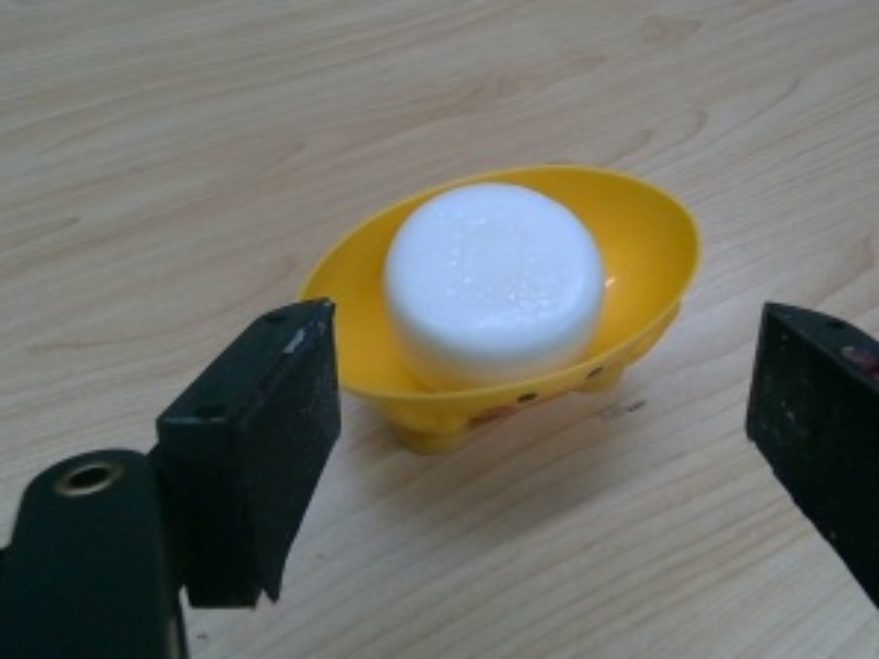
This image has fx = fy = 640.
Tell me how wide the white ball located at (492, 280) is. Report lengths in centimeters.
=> 6.0 centimeters
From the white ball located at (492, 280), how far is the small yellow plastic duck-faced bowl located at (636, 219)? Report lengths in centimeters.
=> 6.5 centimeters
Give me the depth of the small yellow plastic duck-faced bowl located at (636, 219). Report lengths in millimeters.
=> 215 millimeters
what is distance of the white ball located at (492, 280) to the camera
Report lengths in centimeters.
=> 17.8 centimeters
